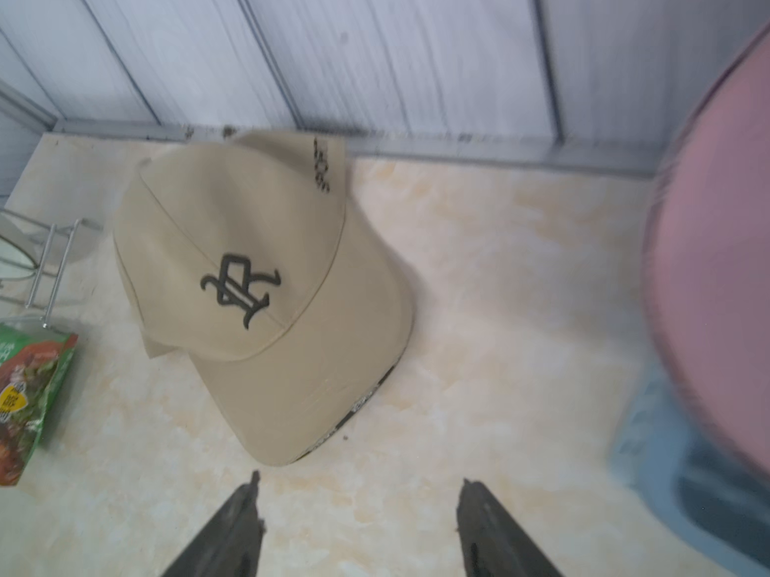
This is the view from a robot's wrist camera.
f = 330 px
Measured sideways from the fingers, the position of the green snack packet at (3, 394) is 320 millimetres left.
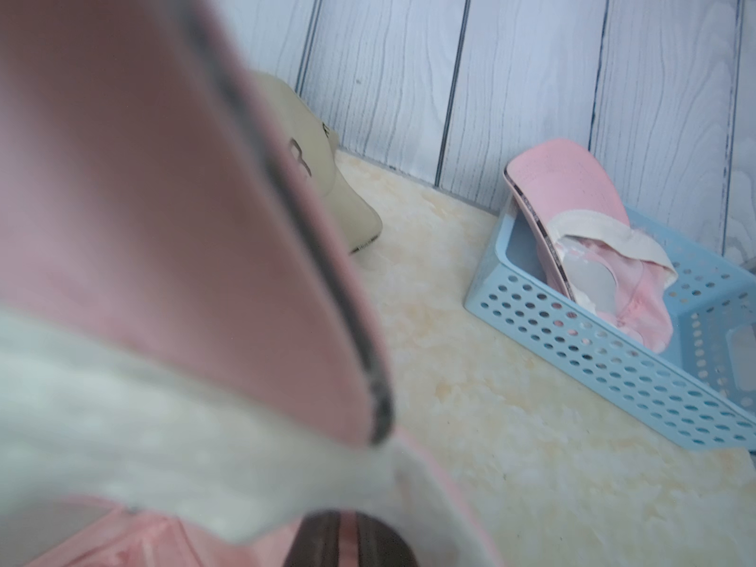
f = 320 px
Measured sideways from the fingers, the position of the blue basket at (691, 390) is 278 millimetres right.
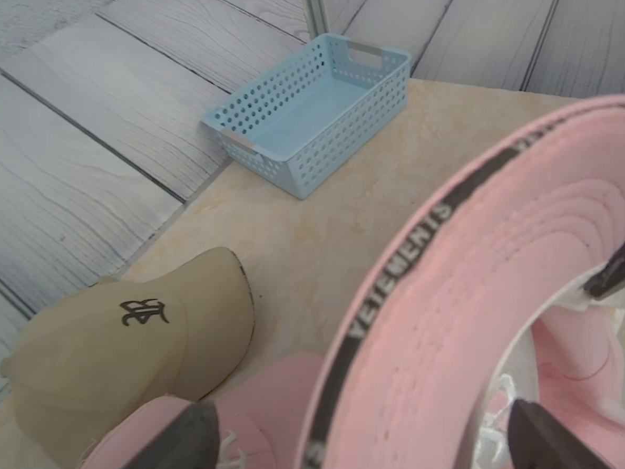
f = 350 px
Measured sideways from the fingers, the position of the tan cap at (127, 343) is 209 millimetres left.
